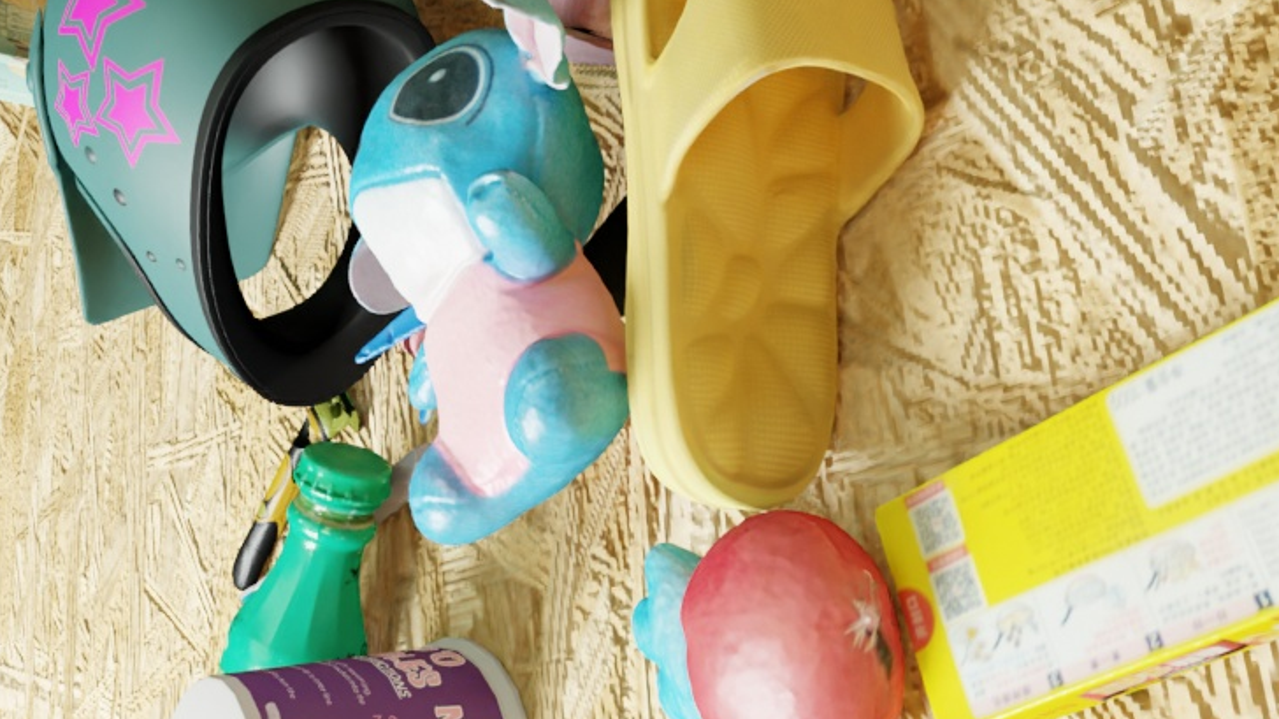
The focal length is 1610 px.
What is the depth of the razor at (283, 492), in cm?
85.5
